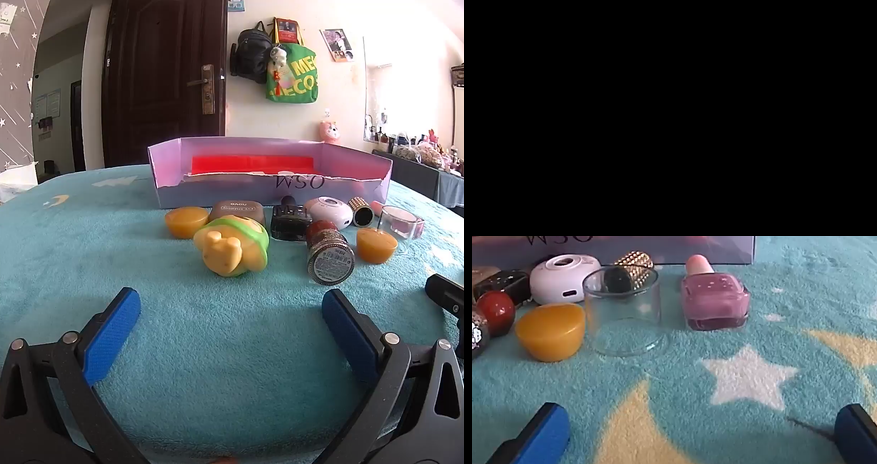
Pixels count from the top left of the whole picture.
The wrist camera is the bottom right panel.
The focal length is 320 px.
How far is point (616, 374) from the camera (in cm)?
13.6
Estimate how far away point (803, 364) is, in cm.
14.3
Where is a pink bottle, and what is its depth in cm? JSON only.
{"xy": [714, 301], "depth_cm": 16.5}
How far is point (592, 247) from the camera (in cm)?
23.2
